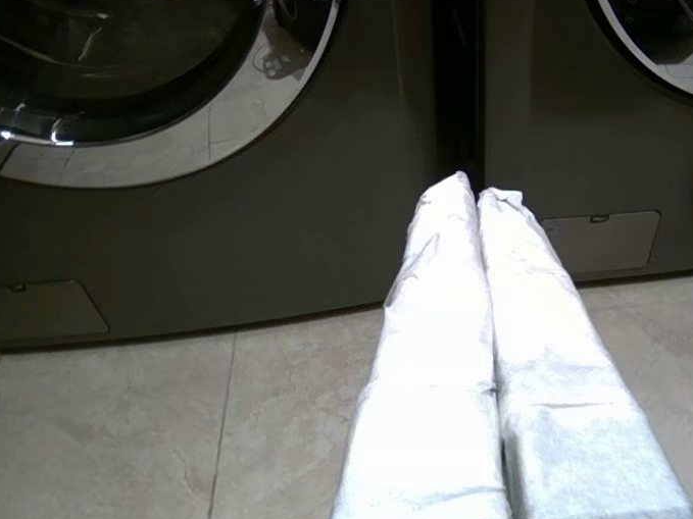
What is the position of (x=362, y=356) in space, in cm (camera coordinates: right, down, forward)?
(2.4, 13.3, 92.1)

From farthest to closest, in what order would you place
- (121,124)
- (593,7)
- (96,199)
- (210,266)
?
(210,266) > (96,199) > (121,124) > (593,7)

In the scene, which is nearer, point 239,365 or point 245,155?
point 245,155

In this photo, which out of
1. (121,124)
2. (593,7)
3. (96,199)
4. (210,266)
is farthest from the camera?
(210,266)

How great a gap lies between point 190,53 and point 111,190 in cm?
19.8

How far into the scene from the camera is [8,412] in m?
0.94

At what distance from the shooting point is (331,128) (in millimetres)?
719

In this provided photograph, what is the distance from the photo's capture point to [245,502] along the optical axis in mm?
793

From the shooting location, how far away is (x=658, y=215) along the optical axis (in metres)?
0.81

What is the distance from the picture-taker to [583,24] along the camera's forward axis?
2.068ft

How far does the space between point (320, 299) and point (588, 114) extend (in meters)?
0.43

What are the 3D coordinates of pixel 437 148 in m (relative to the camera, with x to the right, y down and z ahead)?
(0.109, -0.133, 0.785)

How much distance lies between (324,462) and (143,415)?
257 mm

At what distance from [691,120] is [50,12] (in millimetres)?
663

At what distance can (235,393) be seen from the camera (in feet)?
2.97

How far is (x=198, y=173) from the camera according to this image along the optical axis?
740 mm

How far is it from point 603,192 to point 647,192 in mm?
56

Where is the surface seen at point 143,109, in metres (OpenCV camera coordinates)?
(-0.201, -0.150, 0.682)

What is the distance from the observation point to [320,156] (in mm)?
745

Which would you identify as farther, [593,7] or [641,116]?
[641,116]

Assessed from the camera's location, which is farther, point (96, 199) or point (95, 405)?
point (95, 405)

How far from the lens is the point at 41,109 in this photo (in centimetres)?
68.1

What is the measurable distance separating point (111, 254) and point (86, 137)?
194mm
